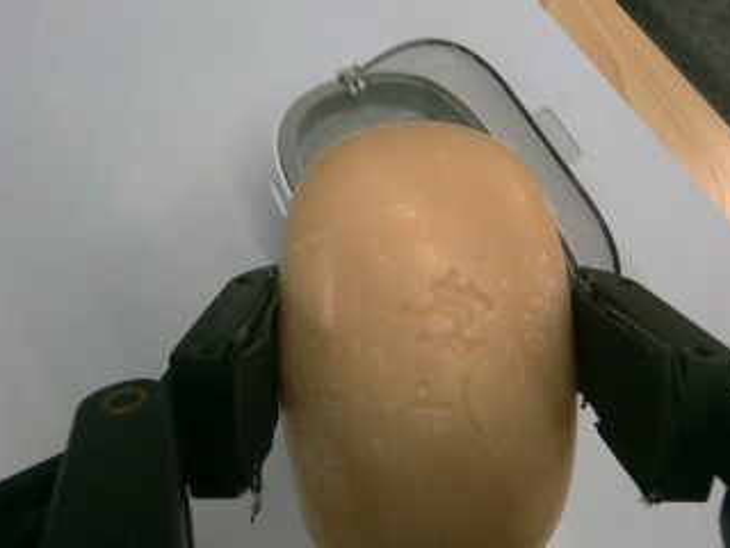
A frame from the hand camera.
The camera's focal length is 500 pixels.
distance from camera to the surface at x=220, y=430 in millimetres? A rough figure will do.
70mm
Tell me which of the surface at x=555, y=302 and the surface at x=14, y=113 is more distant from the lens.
The surface at x=14, y=113
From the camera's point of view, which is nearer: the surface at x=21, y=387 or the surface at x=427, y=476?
The surface at x=427, y=476
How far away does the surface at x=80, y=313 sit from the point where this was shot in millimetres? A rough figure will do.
194mm
